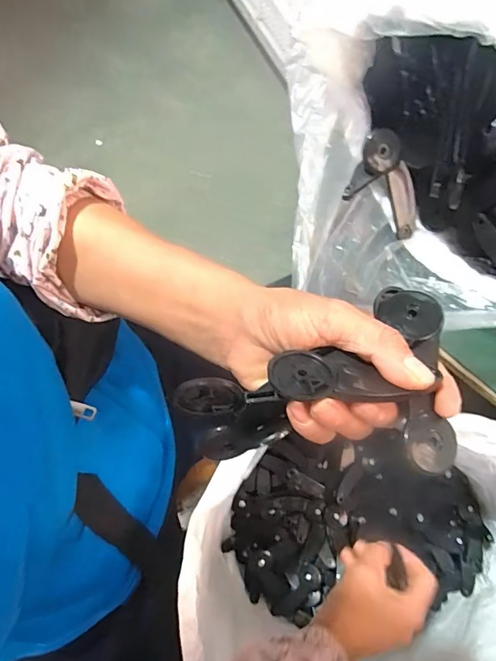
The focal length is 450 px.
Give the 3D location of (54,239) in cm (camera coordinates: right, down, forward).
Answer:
(-11.8, -5.1, 30.0)

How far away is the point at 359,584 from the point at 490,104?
15.04 inches

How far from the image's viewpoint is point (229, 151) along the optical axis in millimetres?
1307

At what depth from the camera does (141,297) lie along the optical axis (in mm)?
301

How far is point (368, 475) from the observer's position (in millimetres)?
600

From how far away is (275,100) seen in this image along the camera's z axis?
1.214 meters

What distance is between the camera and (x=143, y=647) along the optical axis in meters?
0.452

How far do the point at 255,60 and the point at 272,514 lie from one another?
1.085 metres

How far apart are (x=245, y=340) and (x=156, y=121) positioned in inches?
48.61

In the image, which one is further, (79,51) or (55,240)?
(79,51)

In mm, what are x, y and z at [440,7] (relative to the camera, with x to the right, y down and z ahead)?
(112, -181, 288)

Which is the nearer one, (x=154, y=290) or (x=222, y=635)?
(x=154, y=290)

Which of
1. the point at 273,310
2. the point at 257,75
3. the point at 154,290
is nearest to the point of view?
the point at 273,310

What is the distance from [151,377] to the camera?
1.572 ft

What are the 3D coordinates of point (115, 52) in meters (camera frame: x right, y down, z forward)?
(-0.333, -0.688, 1.319)

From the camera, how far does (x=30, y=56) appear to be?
1418 mm

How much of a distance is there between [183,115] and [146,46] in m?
0.169

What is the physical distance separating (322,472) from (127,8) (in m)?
1.239

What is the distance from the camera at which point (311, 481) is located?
61.0cm

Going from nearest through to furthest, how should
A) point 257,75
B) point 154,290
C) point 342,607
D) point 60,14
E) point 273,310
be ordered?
point 273,310 < point 154,290 < point 342,607 < point 257,75 < point 60,14

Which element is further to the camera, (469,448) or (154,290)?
(469,448)

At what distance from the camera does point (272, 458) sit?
2.080 ft

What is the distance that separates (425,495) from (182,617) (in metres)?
0.385
